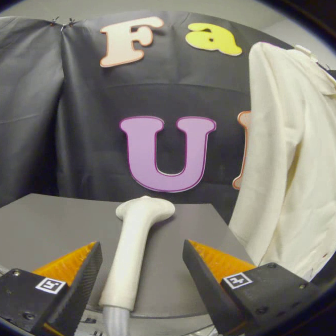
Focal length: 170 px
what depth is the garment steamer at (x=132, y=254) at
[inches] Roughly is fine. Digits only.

6

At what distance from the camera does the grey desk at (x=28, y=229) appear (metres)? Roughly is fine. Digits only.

0.20

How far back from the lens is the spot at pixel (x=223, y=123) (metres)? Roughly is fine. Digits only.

0.51

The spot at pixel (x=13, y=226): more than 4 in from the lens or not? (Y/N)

Y

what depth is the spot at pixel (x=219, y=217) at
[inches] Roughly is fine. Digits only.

13

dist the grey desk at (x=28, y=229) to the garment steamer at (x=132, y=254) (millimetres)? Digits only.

227

